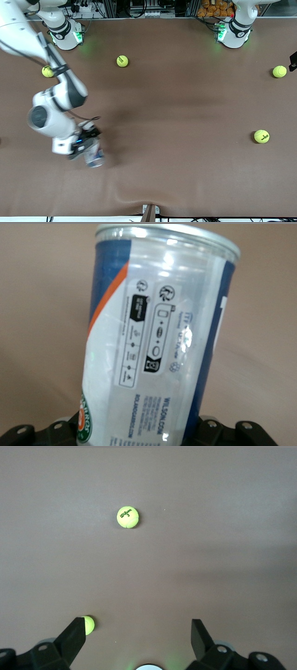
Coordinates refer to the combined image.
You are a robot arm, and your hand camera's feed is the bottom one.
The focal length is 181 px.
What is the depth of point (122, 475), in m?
0.583
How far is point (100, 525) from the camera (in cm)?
61.5
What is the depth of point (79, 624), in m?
0.139
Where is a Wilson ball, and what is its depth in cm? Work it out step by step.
Pixel: (128, 516)
Opposite edges: (116, 516), (139, 516)
Apparent size = 139 - 116 = 23 px
True size ≈ 7.0 cm
Depth = focal length × true size / apparent size = 181 × 7.0 / 23 = 55.1 cm
